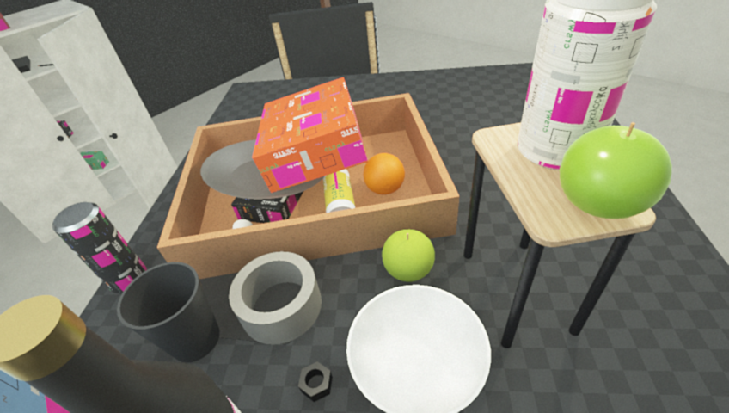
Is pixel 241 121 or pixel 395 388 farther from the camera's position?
pixel 241 121

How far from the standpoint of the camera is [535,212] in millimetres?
321

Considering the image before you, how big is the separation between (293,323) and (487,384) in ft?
0.73

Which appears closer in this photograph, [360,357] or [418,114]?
[360,357]

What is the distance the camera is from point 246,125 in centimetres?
71.9

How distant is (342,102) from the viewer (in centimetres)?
58.1

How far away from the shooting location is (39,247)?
1.95m

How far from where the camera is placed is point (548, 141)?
0.34 metres

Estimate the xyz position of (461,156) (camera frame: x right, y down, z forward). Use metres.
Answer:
(0.175, -0.091, 0.702)

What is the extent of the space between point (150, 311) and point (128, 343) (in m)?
0.08

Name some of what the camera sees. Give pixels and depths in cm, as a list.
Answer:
- nut (309,375): 42.8 cm
- box (308,136): 52.1 cm
- bowl (419,351): 44.1 cm
- can (98,244): 48.6 cm

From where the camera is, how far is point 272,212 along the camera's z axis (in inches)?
23.32

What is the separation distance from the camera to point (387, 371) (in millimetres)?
428

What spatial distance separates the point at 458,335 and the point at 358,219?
0.621ft

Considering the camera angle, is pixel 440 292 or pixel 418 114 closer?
pixel 440 292

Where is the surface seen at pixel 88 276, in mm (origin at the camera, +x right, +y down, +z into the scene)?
(-1262, 320, 1772)

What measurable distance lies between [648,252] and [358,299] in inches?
15.24

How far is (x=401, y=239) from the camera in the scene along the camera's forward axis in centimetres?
48.9
